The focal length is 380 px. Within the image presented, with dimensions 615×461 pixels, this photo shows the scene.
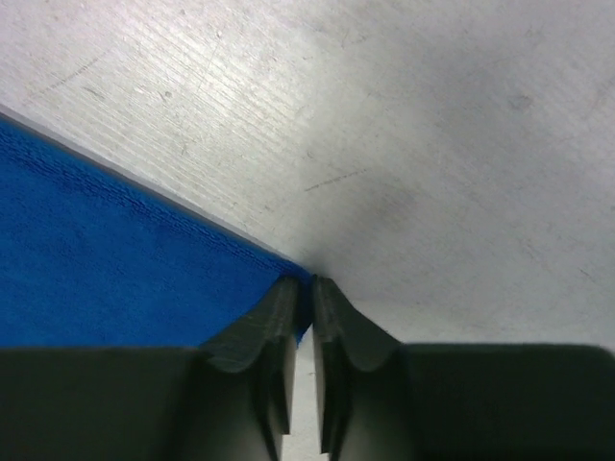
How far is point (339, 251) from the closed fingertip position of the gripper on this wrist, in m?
0.021

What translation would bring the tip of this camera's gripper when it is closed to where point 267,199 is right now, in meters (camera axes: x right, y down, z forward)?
(-0.010, -0.029, -0.016)

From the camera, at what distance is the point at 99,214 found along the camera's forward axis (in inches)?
5.56

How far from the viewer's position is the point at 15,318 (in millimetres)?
176

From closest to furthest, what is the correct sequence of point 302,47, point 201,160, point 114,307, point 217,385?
point 217,385 < point 302,47 < point 201,160 < point 114,307

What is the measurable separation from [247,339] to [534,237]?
10.3 centimetres

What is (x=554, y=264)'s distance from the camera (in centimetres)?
13.1

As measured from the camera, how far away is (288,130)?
0.118 m

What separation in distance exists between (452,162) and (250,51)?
69mm

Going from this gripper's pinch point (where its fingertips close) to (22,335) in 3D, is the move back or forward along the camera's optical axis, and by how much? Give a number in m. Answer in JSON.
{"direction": "forward", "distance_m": 0.034}

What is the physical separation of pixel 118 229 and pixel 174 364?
129 millimetres

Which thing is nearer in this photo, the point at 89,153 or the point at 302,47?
the point at 302,47

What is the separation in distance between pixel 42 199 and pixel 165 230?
1.88 inches

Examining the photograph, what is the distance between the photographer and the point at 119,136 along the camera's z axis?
0.421ft

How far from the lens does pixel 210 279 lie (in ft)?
0.496

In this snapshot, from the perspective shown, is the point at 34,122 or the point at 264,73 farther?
the point at 34,122

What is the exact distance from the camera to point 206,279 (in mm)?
151

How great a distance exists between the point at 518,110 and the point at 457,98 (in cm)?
1.7

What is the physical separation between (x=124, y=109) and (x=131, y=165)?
0.78 inches

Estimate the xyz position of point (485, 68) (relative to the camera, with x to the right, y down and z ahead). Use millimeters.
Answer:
(49, -43, 101)

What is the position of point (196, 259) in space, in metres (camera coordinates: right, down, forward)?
(-0.042, 0.012, 0.147)

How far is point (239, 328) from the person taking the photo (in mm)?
86

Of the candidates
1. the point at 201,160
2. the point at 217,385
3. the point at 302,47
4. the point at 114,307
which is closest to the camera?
the point at 217,385

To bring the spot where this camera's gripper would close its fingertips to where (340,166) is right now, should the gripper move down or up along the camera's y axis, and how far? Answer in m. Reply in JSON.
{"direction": "up", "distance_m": 0.039}

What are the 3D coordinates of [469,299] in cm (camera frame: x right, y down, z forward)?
(6.3, 2.7, 14.4)

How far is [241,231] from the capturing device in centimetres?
14.3
